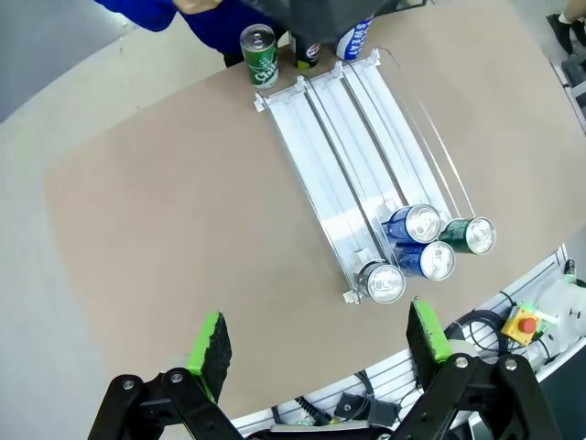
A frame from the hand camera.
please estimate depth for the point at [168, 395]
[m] About 0.090 m from the camera.
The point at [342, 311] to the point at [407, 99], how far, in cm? The distance is about 40.1 cm.
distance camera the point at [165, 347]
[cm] Roughly 54.3 cm from the viewpoint.
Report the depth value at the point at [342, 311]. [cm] Roughly 54.7 cm.
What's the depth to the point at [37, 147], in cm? Approximately 144.6 cm.
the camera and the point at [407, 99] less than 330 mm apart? No
